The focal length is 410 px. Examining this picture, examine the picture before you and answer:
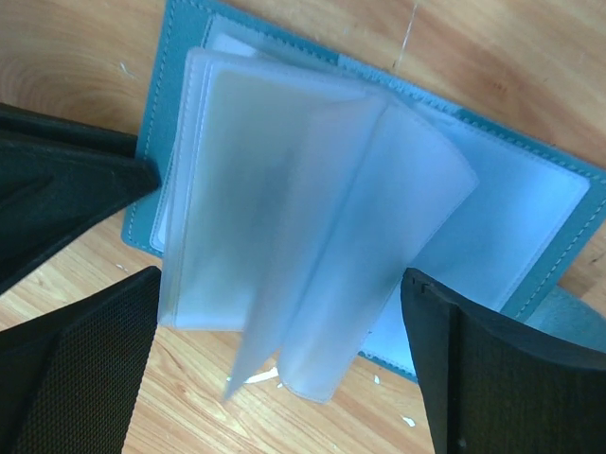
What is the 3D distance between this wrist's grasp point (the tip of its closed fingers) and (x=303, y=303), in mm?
16

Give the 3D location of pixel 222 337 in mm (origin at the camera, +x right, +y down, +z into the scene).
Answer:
(-37, 51, 189)

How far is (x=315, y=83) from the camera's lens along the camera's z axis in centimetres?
12.8

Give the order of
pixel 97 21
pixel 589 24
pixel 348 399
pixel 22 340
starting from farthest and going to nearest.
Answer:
pixel 348 399
pixel 97 21
pixel 589 24
pixel 22 340

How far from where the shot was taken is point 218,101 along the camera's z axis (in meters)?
0.133

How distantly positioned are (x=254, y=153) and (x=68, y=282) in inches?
4.84

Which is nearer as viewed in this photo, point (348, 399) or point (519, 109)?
point (519, 109)

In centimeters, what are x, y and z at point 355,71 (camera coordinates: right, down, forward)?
(1.7, -5.0, 13.1)

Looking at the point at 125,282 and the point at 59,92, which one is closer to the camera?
the point at 125,282

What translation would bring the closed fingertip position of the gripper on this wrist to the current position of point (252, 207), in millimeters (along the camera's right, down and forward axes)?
(-11, -26, 2)

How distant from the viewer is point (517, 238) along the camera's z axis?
13.9 cm

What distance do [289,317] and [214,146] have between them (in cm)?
7.1

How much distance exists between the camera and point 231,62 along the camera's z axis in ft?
0.418

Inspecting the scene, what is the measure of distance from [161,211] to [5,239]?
0.053 m

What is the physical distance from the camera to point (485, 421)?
0.274ft

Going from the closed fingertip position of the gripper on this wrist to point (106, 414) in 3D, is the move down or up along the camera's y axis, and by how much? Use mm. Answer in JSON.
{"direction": "down", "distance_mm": 30}

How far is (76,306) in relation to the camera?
4.02 inches

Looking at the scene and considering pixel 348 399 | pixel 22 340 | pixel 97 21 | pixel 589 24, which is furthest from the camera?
pixel 348 399

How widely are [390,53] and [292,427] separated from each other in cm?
17.3

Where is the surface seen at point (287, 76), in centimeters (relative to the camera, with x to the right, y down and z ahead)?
(-0.5, -4.8, 12.8)

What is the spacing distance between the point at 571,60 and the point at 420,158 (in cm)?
5.3

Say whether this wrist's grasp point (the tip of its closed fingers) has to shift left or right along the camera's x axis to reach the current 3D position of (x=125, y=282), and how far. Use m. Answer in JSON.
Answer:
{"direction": "left", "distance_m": 0.046}

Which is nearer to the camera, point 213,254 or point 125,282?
point 125,282

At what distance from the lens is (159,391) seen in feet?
0.688

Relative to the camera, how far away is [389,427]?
188 millimetres

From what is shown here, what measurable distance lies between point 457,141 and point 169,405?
189 millimetres

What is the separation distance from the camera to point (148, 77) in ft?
0.499
